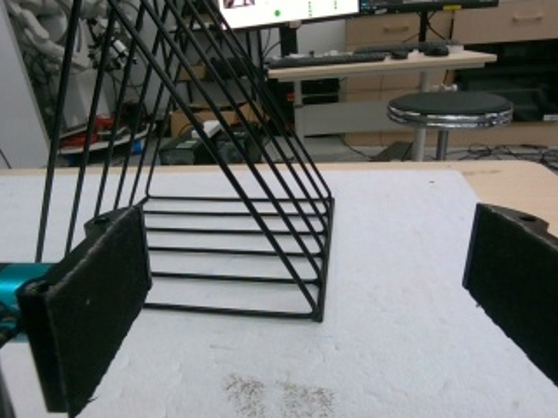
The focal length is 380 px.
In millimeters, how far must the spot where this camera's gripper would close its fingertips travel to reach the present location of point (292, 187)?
287

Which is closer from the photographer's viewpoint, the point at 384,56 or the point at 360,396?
the point at 360,396

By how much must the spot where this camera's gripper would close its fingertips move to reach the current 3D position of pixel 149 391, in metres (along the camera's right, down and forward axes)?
(-0.067, 0.081, 0.066)

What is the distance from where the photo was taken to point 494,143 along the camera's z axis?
240.7cm

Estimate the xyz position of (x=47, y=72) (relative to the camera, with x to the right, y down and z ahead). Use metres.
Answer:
(-1.584, -0.939, 2.529)

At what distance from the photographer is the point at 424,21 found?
1702 mm

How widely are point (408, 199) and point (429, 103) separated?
807 mm

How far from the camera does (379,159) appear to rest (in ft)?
7.37

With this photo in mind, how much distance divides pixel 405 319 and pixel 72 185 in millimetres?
406

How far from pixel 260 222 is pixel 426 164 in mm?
347

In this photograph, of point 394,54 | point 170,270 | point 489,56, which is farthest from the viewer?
point 394,54

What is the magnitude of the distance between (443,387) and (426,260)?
103mm

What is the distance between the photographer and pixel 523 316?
0.275ft

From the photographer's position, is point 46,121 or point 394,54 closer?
point 394,54

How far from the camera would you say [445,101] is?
1.04 metres

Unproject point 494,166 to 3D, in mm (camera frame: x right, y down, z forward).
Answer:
(256, -51, 458)

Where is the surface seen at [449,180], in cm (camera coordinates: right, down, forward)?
(16.9, -2.9, 38.2)

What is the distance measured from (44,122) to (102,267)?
286.9cm

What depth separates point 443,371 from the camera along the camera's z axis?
0.18m

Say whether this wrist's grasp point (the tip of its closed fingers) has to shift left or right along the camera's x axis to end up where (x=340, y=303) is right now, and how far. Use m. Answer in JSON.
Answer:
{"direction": "right", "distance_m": 0.031}

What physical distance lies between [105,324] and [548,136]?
111.38 inches

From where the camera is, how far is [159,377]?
0.18 metres

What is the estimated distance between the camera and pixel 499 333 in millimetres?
198

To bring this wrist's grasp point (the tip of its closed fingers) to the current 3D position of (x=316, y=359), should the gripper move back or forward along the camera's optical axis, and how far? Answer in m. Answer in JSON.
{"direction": "forward", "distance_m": 0.077}

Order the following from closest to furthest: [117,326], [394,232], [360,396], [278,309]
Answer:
[117,326] < [360,396] < [278,309] < [394,232]

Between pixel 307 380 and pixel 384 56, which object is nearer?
pixel 307 380

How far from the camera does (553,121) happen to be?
227.9 cm
